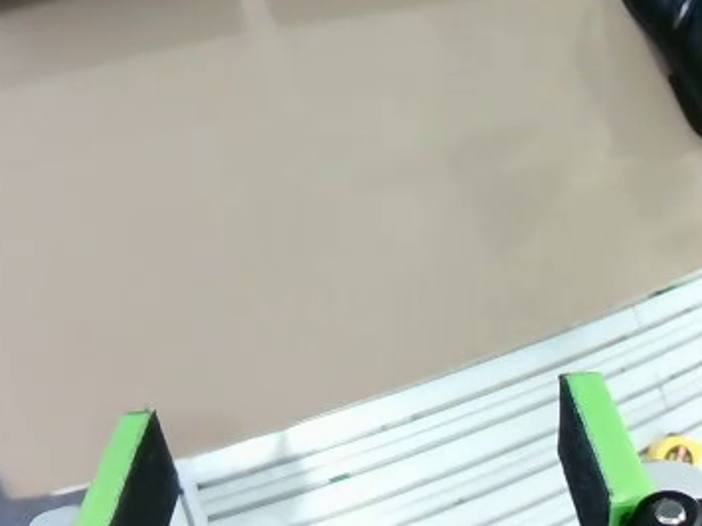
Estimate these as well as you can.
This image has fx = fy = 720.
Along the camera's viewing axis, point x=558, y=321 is 55.6 cm out.
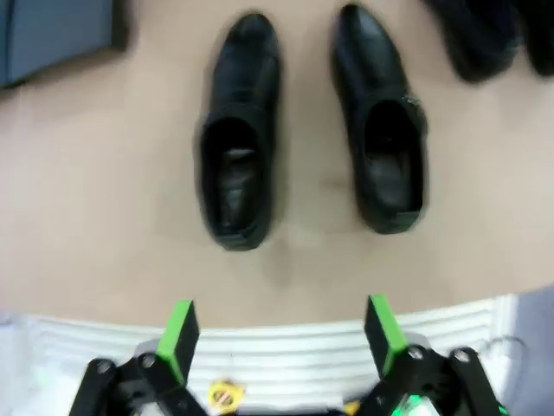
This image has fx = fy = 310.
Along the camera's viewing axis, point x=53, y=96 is 37.3 cm out.
